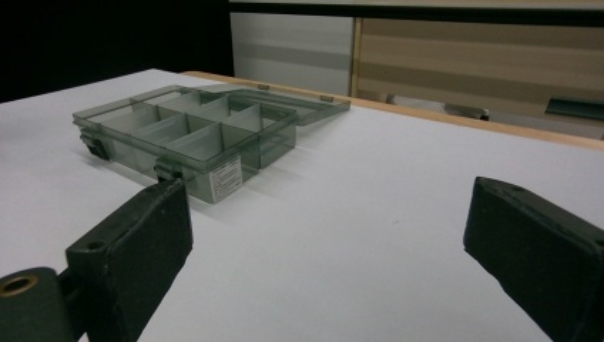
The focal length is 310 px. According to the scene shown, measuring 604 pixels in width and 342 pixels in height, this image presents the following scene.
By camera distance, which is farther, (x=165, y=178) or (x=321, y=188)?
(x=321, y=188)

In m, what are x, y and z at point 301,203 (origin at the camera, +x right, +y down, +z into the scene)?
(0.000, 0.026, 0.252)

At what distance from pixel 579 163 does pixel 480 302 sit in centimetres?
23.5

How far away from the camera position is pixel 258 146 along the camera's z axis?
0.271 meters

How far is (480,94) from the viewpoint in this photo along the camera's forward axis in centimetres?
124.3

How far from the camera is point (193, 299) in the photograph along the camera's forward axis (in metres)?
0.173

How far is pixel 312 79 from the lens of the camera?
5.211 ft

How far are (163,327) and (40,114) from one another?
1.411ft

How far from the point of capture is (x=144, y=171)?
279 millimetres

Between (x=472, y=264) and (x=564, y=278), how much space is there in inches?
5.77

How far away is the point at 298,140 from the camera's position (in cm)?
35.2

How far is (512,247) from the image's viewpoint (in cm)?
7.6

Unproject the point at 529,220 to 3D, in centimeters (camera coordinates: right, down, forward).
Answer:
(5.3, 1.2, 7.1)

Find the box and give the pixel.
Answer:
(187, 131)

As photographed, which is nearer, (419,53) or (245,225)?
(245,225)

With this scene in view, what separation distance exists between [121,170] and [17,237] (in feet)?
0.316

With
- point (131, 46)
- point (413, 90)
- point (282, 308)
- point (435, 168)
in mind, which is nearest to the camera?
point (282, 308)

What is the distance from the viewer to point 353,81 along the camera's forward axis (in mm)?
1487
